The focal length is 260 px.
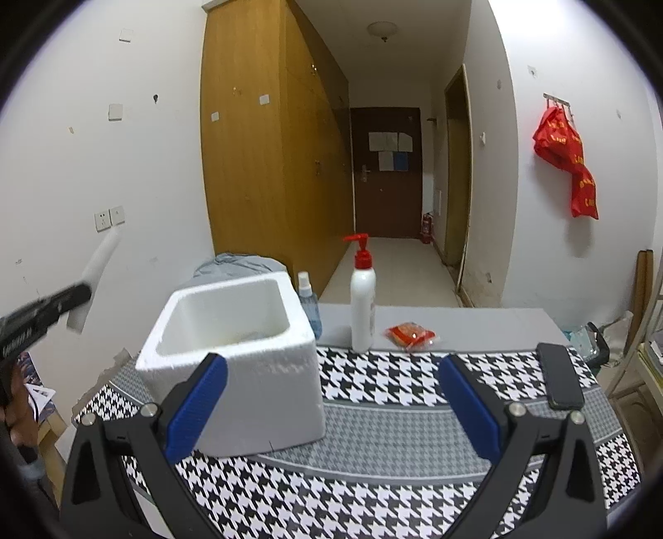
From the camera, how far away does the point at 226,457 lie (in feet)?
0.805

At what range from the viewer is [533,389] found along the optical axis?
11.36 inches

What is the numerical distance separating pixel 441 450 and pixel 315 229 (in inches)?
74.89

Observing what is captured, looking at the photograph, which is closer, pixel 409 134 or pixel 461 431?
pixel 461 431

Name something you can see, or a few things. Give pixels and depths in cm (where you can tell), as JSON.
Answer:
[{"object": "black phone", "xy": [560, 375]}, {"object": "black-and-white houndstooth cloth", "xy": [385, 382], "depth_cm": 36.5}, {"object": "small red packet", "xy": [411, 335], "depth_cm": 43.0}]

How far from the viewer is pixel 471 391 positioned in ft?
0.255

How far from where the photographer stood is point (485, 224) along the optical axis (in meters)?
1.497

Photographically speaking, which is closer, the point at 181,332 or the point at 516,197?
the point at 181,332

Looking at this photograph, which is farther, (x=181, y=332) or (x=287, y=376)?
(x=181, y=332)

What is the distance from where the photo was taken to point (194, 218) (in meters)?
1.419

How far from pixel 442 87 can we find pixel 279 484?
3.391 meters

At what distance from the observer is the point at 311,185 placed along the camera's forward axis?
1.850 m

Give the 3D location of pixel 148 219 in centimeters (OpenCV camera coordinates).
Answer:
(-96.7, -33.1, 105.8)

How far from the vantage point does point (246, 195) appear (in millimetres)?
1440

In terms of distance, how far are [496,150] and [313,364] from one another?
1.651 meters

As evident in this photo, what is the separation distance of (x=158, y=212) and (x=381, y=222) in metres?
3.283

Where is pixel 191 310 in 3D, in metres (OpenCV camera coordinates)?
(-0.198, 0.040, 0.318)

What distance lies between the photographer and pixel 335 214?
8.826 feet
